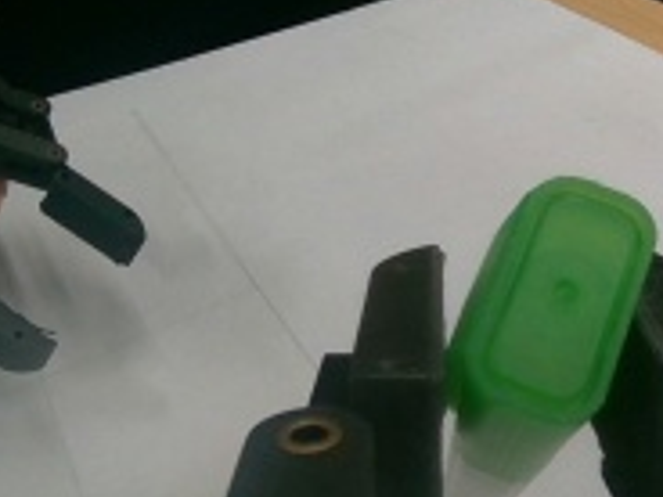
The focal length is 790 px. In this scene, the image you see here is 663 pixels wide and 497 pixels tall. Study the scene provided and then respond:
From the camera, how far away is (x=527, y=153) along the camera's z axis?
0.404 meters

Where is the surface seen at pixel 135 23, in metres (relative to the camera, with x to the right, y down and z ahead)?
(-0.218, -0.256, 0.939)

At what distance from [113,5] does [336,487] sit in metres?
0.931

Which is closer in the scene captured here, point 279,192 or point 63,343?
point 63,343

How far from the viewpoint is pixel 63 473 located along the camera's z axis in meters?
0.288

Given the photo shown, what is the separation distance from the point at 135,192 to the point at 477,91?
0.202 meters

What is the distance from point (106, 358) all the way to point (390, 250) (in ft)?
0.420

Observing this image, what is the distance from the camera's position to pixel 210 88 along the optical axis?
0.505 m

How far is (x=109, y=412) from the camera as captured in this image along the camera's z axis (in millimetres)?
309

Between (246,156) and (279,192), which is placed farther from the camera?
(246,156)

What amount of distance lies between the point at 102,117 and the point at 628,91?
12.29 inches

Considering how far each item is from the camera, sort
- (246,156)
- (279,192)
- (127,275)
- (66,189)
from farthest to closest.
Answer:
(246,156)
(279,192)
(127,275)
(66,189)

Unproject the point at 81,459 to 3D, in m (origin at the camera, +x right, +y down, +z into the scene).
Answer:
(-0.087, 0.075, 0.292)

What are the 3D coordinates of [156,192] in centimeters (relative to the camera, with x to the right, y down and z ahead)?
(-8.8, -2.9, 42.3)

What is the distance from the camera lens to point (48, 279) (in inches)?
14.87

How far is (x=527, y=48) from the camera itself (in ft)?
1.640

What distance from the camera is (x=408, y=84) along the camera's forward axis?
0.479 meters

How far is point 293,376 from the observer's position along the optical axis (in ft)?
1.011

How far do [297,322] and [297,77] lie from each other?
0.221 metres

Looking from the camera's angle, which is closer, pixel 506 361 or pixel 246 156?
pixel 506 361

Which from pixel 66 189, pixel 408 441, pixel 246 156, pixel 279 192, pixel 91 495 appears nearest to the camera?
pixel 408 441

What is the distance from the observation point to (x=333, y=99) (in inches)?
18.77

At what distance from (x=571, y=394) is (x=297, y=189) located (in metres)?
0.340
